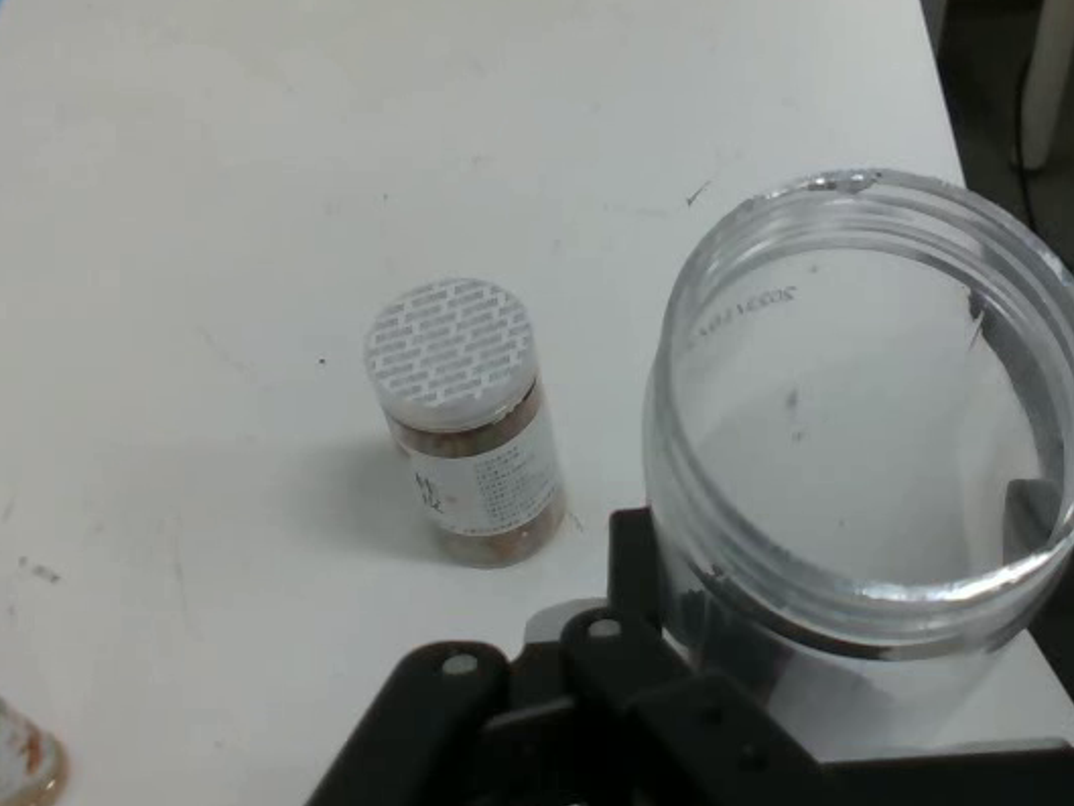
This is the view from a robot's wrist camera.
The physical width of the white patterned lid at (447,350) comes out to 0.06 meters.
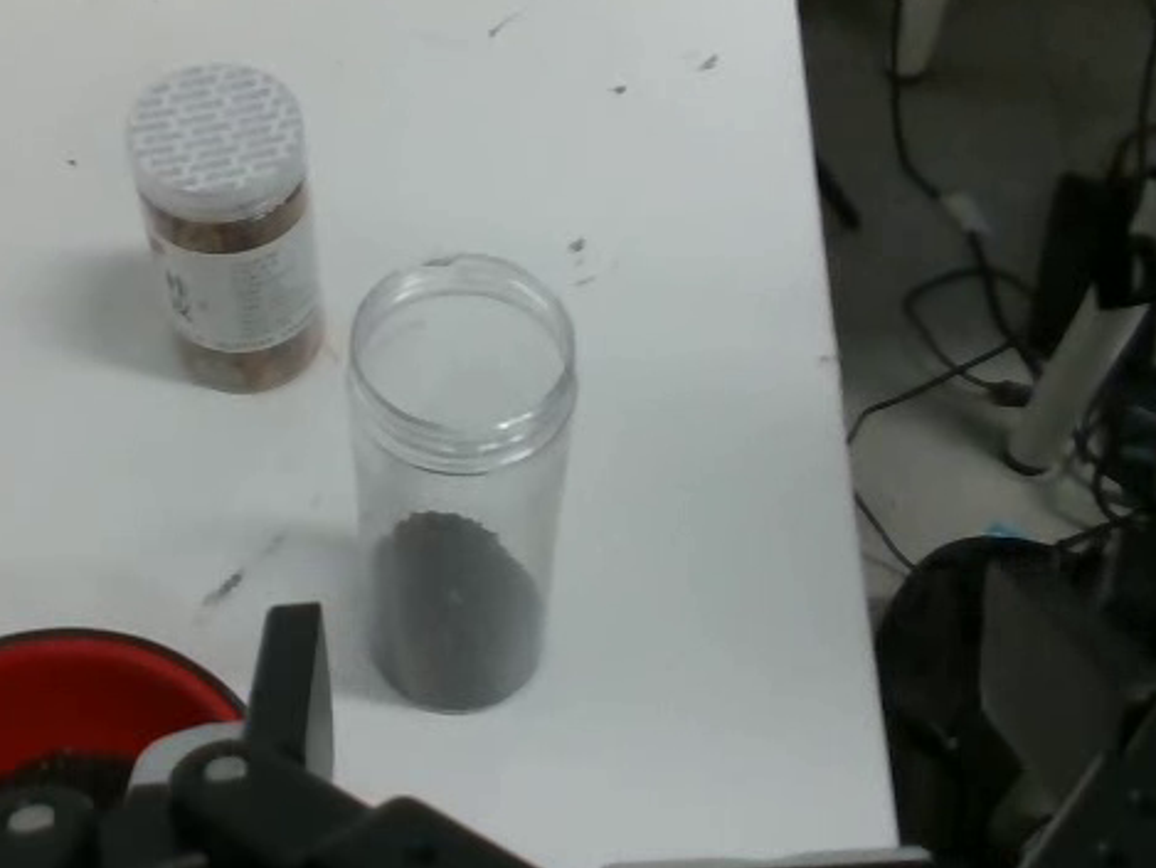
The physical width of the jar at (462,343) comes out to 0.06 meters.
